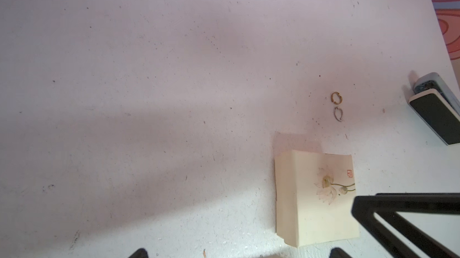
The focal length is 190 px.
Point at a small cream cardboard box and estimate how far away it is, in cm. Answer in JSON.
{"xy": [315, 179], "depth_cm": 19.8}
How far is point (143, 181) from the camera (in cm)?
16.8
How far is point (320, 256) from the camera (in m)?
0.226
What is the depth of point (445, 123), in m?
0.341
